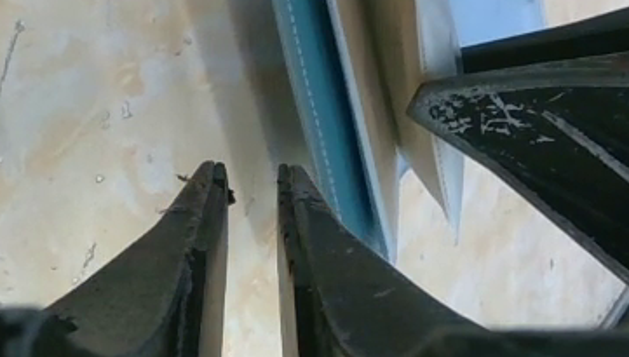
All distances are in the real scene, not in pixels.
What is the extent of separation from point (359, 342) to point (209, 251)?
0.120 feet

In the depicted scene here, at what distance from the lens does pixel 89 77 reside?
0.18 m

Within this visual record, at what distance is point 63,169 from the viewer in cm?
18.2

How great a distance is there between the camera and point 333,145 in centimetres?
21.6

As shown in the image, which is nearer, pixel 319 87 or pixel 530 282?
pixel 319 87

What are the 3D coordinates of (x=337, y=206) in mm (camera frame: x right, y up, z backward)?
(6, -8, -221)

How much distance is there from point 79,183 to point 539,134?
11.9 centimetres

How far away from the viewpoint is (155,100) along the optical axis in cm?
20.2

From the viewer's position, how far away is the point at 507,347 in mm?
35

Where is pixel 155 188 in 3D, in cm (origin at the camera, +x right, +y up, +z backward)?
(-4.4, -0.3, -20.7)

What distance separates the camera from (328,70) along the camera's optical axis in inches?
8.39

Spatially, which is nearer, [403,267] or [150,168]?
[150,168]

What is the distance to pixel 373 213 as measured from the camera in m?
0.23

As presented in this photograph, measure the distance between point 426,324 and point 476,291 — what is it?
316 mm

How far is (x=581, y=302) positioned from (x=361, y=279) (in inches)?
18.03

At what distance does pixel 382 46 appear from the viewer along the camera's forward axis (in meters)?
0.22

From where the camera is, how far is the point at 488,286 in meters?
0.39

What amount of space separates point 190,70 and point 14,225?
66 mm

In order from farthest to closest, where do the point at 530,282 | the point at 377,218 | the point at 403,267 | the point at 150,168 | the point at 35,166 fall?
the point at 530,282, the point at 403,267, the point at 377,218, the point at 150,168, the point at 35,166

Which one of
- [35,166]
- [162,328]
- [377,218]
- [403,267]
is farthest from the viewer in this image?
[403,267]

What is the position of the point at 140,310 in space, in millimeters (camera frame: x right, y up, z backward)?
(-18, -14, -79)

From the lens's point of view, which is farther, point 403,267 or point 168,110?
point 403,267

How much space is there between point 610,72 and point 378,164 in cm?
6.9
